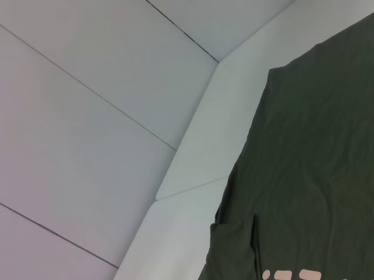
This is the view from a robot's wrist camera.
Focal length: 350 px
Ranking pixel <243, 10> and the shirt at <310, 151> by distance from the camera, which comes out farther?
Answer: Pixel <243, 10>
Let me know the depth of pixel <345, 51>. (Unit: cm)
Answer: 62.2 centimeters
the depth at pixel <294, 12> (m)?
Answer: 0.967 meters
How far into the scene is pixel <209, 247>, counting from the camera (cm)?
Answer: 62.9 centimeters
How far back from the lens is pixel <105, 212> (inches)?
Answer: 38.6 inches
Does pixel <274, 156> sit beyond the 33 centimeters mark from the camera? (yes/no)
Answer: Yes
